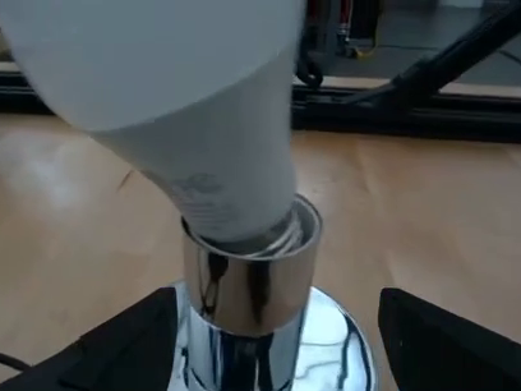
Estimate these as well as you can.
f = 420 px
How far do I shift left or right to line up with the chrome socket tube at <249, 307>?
left 0.7 cm

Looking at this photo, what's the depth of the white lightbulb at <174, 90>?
roughly 7.1 cm

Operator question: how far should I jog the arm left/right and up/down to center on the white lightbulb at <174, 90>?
left 2.1 cm; up 5.4 cm

